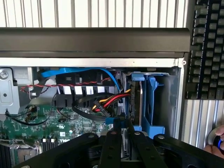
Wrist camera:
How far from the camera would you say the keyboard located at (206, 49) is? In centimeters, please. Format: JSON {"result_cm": 29.9}
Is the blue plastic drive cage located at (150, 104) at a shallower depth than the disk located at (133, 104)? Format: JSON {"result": false}
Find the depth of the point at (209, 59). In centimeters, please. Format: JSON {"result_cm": 30.2}
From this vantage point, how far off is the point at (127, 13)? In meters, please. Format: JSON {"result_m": 0.328}
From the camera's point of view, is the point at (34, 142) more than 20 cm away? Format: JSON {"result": true}
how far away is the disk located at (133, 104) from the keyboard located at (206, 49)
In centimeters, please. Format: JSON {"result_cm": 23.3}
